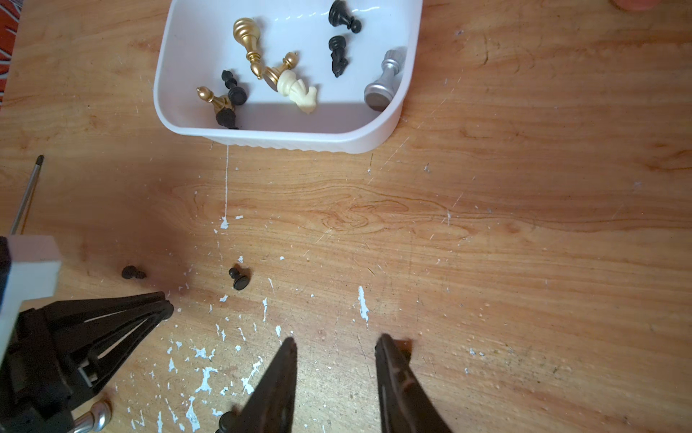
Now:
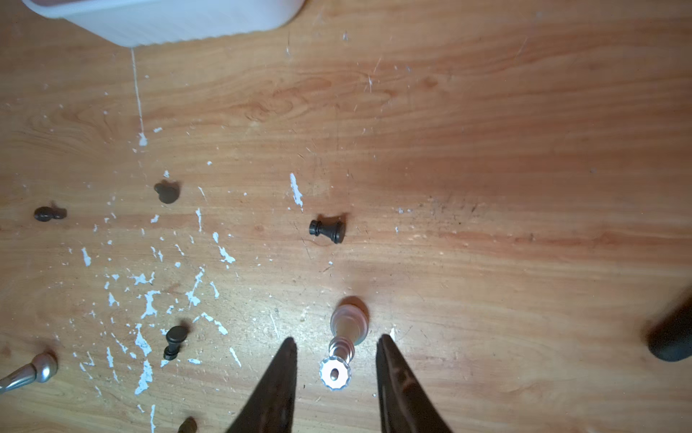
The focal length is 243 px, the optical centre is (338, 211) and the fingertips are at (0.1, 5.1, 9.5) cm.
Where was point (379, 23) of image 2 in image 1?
[462, 162]
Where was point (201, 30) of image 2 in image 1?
[293, 147]
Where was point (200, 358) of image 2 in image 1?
out of view
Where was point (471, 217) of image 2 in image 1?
[552, 378]
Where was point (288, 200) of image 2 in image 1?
[354, 311]
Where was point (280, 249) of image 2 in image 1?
[340, 359]
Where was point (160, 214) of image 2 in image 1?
[229, 295]
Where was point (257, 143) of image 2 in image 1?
[329, 249]
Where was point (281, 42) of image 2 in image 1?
[363, 162]
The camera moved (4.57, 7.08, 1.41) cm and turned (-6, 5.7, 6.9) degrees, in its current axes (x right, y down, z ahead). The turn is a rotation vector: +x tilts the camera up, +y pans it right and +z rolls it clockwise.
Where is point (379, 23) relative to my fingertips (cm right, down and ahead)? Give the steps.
Same point in image 1: (462, 162)
Lens distortion: small, but non-square pixels can throw off triangulation
Depth ≈ 19.8 cm
Right of the camera ≈ 3.4 cm
Down from the camera ≈ -14.2 cm
Offset = (right, down, depth) − fingertips = (3.4, -14.2, 19.8) − (0.1, 5.1, 9.5) = (3.3, -19.3, 10.3) cm
If I closed now, would that point be between the fingertips? no
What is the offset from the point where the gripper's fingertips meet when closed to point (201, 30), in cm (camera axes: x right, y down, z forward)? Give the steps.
Same point in image 1: (293, 147)
Lens distortion: small, but non-square pixels can throw off triangulation
Depth ≈ 21.3 cm
Right of the camera ≈ -12.0 cm
Down from the camera ≈ -14.8 cm
Offset = (right, down, depth) − fingertips = (-12.0, -14.8, 21.3) − (0.1, 5.1, 9.5) = (-12.1, -19.9, 11.8) cm
If I closed now, would that point be between the fingertips? no
